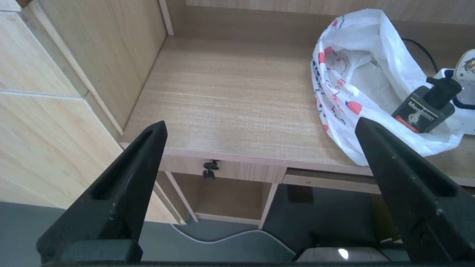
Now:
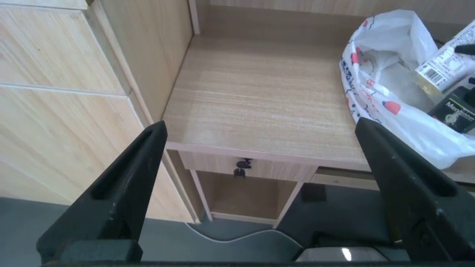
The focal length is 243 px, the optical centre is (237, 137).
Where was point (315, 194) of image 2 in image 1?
[302, 195]
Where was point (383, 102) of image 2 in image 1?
[346, 102]
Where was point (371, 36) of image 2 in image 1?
[342, 36]
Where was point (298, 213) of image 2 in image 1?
[284, 213]
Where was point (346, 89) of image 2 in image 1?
[315, 89]
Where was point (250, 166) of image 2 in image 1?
[217, 167]
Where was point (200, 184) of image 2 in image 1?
[177, 185]
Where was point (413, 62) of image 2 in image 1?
[384, 62]
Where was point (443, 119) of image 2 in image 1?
[406, 119]
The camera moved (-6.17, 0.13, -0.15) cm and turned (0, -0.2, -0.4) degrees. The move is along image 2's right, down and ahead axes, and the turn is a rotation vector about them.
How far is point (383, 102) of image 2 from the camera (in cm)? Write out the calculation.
Match in image 1: (346, 102)
Lens distortion: small
Corrected for the turn = (346, 102) rotated by (0, 0.2, 0.4) degrees = (347, 103)
Shift in x = 347 − 383 = -36 px
Pixels from centre = 347 − 237 = 110 px
Depth = (focal length × move right − pixels from centre × move ahead) / shift = (243 × (-6.17) − 110 × (-0.15)) / (-36) = (-1499.31 − (-16.5)) / (-36) = -1482.81 / (-36) = 41.2 cm
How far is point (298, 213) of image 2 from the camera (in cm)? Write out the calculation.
Match in image 1: (284, 213)
Lens distortion: small
Corrected for the turn = (284, 213) rotated by (0, 0.2, 0.4) degrees = (284, 213)
Shift in x = 284 − 298 = -14 px
Pixels from centre = 284 − 237 = 47 px
Depth = (focal length × move right − pixels from centre × move ahead) / shift = (243 × (-6.17) − 47 × (-0.15)) / (-14) = (-1499.31 − (-7.05)) / (-14) = -1492.26 / (-14) = 106.6 cm
